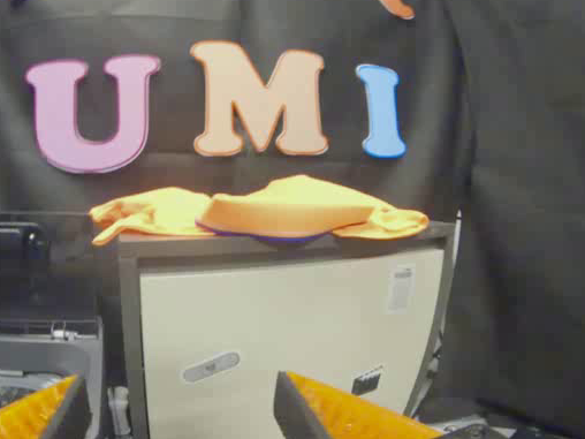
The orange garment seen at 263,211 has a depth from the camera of 0.32 m.
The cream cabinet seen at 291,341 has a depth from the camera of 0.37 m.
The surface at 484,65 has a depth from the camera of 1.09 m.
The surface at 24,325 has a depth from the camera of 0.46 m.
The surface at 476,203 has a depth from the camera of 1.18 m.
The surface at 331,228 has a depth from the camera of 0.36 m.
